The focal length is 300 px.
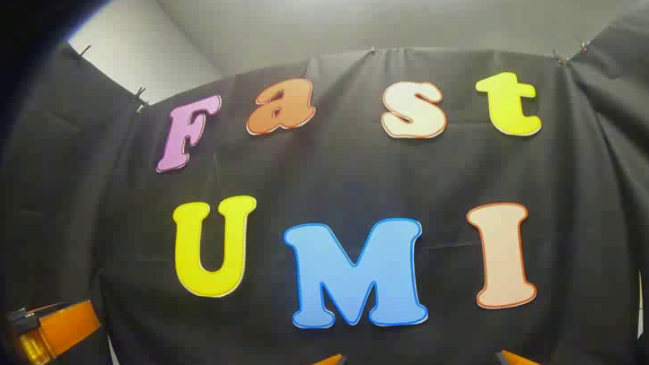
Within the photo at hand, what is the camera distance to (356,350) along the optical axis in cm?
59.2

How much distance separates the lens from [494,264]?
22.20 inches

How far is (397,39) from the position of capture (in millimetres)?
989

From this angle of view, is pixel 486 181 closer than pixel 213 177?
Yes

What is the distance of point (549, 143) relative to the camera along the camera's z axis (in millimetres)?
625

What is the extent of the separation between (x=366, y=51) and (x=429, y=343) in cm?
103.4

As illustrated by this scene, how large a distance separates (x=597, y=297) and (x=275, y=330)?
85.6cm

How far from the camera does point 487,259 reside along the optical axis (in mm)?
573

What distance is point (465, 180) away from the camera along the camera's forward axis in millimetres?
653

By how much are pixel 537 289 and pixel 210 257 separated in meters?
0.88

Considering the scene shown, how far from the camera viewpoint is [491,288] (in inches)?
21.46

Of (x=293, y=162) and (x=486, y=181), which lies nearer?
(x=486, y=181)

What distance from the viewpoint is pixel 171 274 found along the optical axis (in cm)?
77.8

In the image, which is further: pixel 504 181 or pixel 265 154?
pixel 265 154

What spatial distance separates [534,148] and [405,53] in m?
0.56

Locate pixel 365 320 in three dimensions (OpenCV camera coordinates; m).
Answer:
(0.084, 0.372, 0.613)

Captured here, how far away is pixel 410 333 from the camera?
56.9cm

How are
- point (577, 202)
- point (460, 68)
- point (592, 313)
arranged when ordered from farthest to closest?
point (460, 68) → point (577, 202) → point (592, 313)

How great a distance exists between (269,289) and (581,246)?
825 mm

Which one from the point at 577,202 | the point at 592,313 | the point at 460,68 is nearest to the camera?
the point at 592,313

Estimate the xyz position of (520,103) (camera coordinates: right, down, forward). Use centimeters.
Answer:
(54.9, -30.5, 69.5)

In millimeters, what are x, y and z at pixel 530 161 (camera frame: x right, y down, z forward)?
(534, -89, 629)

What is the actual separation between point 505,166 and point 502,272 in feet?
1.04
